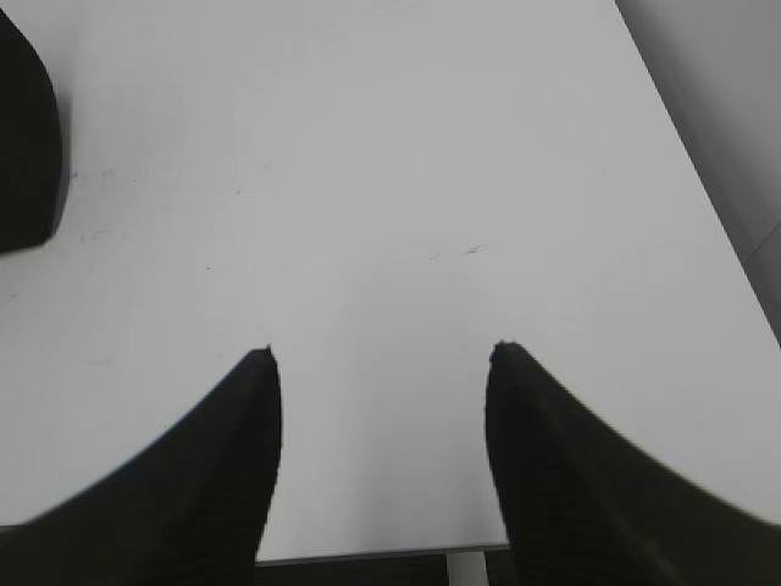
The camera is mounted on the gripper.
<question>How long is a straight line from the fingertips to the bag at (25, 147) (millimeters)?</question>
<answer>350</answer>
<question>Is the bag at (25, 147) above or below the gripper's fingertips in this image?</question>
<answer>above</answer>
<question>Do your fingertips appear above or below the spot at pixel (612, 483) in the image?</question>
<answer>above</answer>
